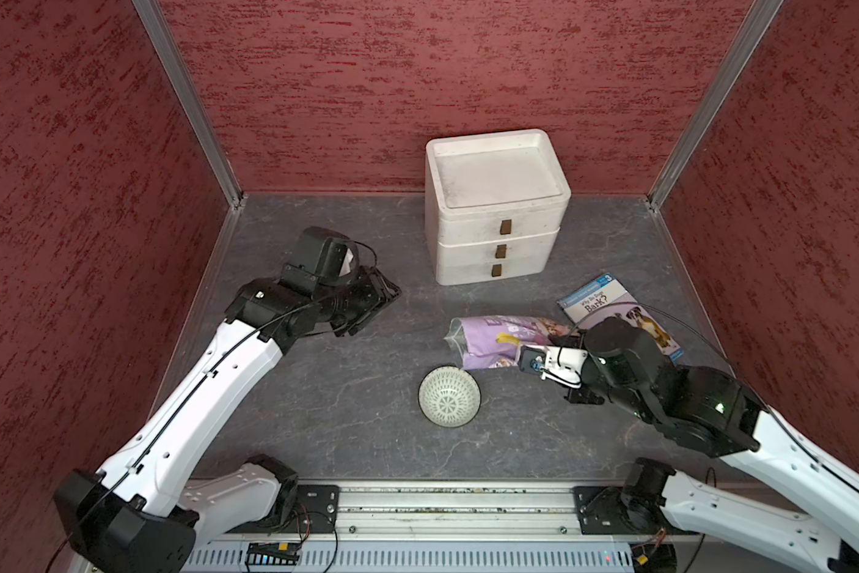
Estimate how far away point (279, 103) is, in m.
1.042
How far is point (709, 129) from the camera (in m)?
1.056
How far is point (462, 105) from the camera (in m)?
1.042
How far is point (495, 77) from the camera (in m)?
0.988
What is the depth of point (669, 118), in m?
1.081
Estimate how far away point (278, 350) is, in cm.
49.6
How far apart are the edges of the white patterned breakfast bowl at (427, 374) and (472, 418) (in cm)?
11.6
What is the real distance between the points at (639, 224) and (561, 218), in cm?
38.0
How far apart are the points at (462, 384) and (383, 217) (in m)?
0.505
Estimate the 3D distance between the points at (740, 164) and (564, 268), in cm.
43.0
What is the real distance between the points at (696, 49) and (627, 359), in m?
0.784
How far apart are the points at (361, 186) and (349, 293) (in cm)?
67.5
